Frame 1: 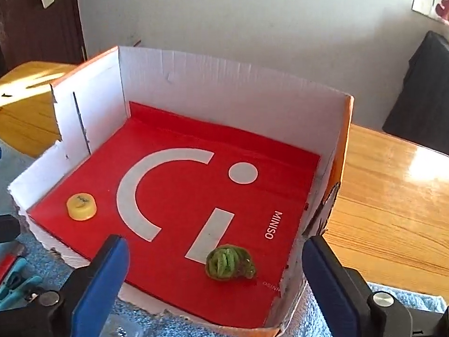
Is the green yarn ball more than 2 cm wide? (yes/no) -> Yes
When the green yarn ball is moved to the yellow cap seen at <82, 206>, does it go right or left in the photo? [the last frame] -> Left
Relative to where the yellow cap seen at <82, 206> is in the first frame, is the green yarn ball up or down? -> Down
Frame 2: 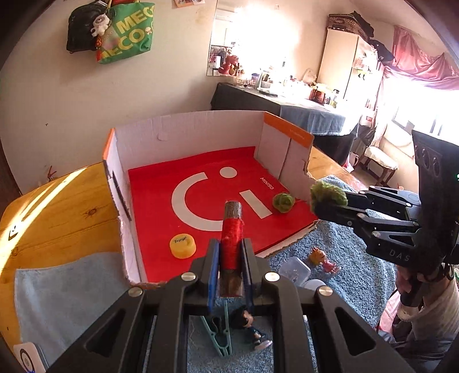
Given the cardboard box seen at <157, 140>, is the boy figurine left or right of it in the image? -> Right
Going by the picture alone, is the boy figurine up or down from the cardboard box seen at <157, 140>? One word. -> Down
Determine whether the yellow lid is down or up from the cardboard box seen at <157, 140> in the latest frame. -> Down
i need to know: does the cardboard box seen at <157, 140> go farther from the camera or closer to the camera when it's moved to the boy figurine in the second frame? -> Closer
